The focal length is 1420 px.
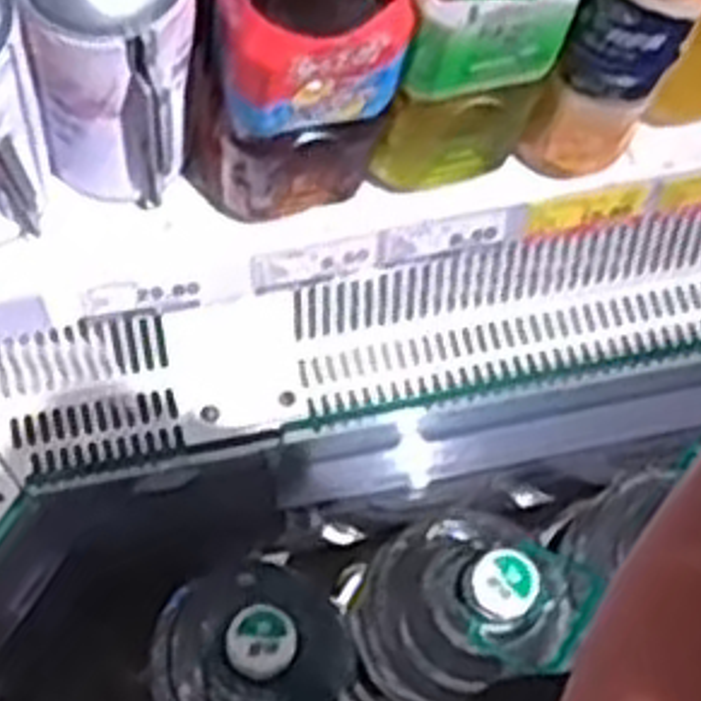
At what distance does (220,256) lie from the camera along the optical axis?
1.032 meters

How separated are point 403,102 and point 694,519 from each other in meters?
0.646

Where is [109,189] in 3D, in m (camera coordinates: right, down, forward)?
(-0.169, -0.113, 0.999)

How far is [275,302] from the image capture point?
1.072 meters

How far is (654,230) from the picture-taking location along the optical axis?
1.096m

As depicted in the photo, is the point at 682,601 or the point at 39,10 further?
the point at 39,10

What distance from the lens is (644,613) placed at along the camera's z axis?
322mm

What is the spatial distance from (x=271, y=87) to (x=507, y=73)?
162 millimetres

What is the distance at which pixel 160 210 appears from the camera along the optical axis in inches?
40.86

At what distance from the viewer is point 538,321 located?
112.7cm

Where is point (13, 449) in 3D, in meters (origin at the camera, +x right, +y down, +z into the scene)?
(-0.253, 0.074, 1.050)

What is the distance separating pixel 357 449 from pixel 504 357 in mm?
142

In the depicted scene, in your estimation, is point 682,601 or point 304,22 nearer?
point 682,601

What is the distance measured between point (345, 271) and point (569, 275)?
18.6 centimetres

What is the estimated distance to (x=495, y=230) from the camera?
41.42 inches

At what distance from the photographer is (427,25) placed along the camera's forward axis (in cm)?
86.1

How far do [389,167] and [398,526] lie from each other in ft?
1.111

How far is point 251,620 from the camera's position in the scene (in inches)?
38.58

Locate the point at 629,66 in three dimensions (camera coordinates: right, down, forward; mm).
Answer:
(171, -174, 918)

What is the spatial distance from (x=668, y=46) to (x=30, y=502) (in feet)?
1.655
